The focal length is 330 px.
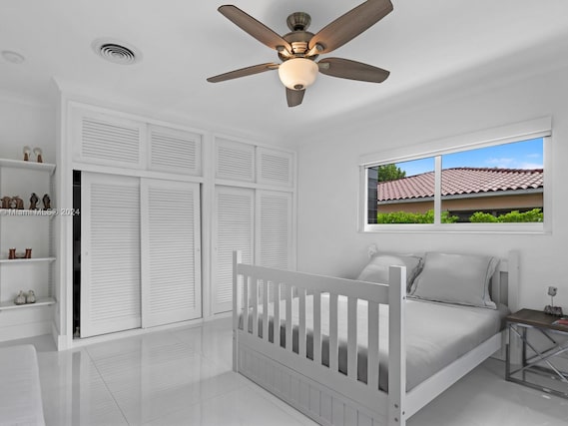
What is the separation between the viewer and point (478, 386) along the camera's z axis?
2322mm

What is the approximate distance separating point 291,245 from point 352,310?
2.98 m

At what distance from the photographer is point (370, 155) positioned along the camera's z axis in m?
3.77

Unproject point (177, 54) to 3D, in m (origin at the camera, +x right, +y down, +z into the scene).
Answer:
(-0.77, -1.14, 2.36)

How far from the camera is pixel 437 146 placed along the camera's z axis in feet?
10.6

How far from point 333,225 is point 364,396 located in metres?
2.67

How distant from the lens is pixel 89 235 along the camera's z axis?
297 cm

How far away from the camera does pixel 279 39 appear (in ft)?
5.76

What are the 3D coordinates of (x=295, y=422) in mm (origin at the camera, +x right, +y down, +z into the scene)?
(64, 1154, 1838)

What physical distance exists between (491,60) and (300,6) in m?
1.56

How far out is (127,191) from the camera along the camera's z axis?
323 centimetres

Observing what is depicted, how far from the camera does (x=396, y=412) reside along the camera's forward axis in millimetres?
1478

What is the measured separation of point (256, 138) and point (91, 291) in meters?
2.53

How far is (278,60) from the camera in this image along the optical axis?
2453 mm

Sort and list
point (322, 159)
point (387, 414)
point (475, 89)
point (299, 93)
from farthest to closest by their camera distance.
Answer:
point (322, 159), point (475, 89), point (299, 93), point (387, 414)

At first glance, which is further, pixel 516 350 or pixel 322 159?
pixel 322 159

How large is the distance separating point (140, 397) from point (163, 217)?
1.79m

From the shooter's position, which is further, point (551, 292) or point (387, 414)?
point (551, 292)

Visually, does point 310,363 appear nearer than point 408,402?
No

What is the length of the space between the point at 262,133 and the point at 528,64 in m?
2.71

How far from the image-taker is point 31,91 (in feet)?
9.74

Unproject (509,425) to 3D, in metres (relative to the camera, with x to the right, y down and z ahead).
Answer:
(1.24, 1.17, 1.88)

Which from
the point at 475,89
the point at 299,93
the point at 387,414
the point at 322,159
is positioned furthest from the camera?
the point at 322,159
